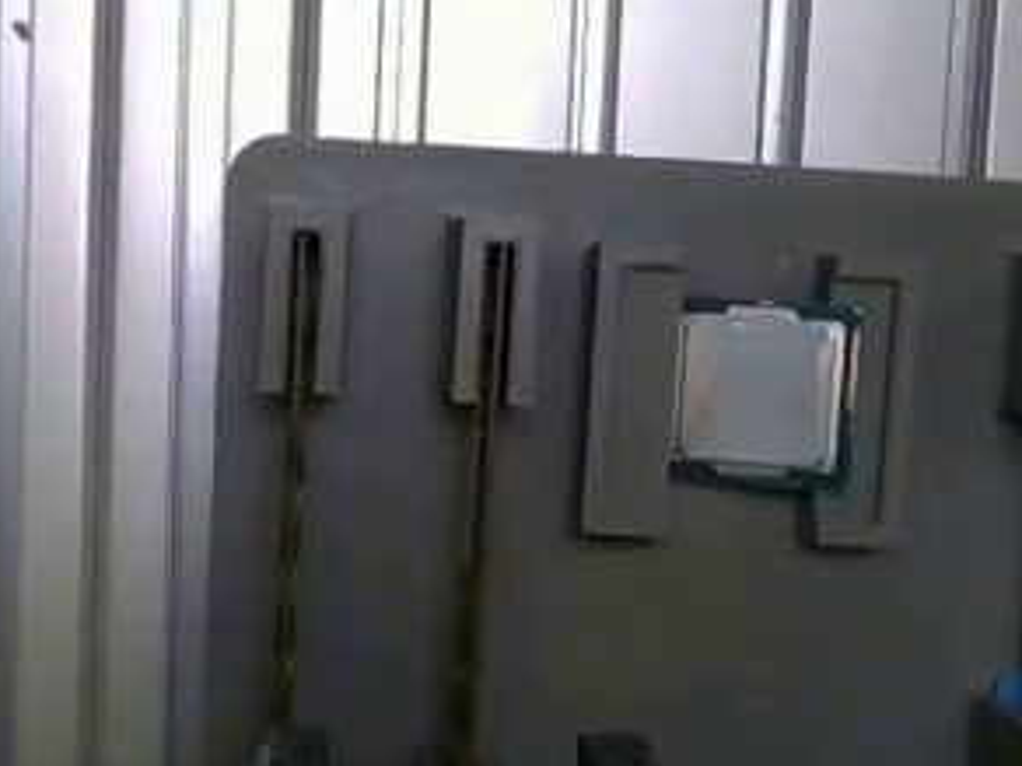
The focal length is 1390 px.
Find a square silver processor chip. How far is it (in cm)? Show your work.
Position in the image: (761, 365)
Opposite edges: (755, 476), (769, 306)
Span in pixels = √((769 - 755)² + (476 - 306)²) = 171 px
True span ≈ 3.4 cm
Depth = focal length · true span / span in pixels = 1390 · 3.4 / 171 = 27.6 cm
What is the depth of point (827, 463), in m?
0.27
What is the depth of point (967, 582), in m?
0.28
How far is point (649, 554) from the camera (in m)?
0.28
